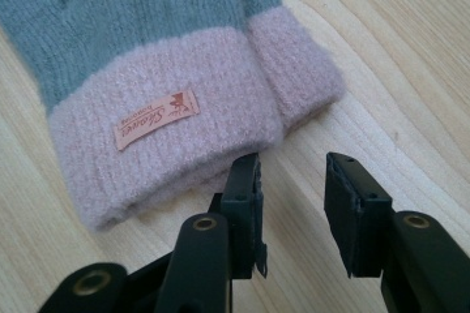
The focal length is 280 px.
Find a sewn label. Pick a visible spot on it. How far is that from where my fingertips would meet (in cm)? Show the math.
Where the fingertips would meet: at (290, 172), depth: about 11.2 cm
Sewn label: at (154, 119), depth: about 10.4 cm
Forward = object depth - fingertip depth = 10.4 - 11.2 = -0.8 cm
Right of the fingertips: about -5.1 cm
Down from the fingertips: about -2.0 cm
Total distance = sqrt(forward^2 + right^2 + down^2) = sqrt((-0.8)^2 + (-5.1)^2 + (-2.0)^2) = 5.5 cm
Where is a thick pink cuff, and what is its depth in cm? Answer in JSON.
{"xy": [169, 150], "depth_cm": 10.1}
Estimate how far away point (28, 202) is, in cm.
12.1
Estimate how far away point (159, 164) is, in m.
0.100
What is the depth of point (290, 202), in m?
0.126
